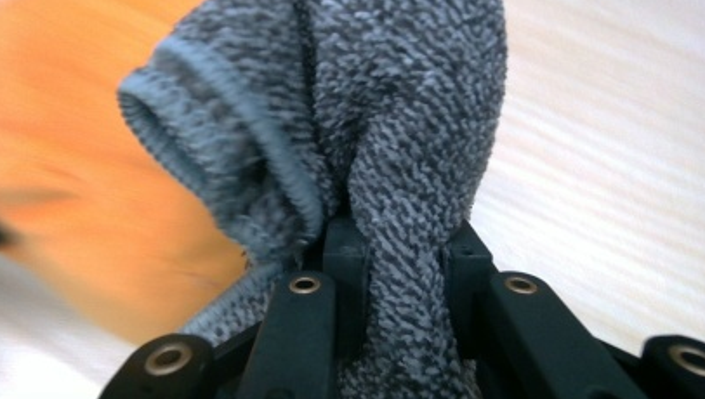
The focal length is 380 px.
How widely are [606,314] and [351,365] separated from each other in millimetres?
159

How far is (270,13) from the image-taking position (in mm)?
74

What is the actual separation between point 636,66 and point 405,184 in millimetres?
256

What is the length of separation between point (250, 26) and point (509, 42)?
223mm

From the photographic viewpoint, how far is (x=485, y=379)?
0.071 metres

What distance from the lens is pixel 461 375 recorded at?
7.2 centimetres

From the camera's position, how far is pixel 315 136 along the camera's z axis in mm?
83

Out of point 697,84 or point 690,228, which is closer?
point 690,228

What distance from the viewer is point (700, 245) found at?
194 mm

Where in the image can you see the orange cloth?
(68, 167)

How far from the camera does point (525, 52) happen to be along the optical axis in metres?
0.243

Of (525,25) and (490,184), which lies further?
(525,25)

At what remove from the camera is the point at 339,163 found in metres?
0.086

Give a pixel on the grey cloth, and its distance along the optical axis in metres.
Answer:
(379, 115), 0.077 metres

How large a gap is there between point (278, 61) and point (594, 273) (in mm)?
185

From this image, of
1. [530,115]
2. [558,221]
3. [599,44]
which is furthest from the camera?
[599,44]

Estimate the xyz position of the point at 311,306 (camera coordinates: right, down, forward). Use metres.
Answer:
(-0.007, 0.018, 0.065)

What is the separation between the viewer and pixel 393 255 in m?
0.077

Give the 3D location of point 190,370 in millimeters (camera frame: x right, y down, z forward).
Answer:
(-24, 25, 55)
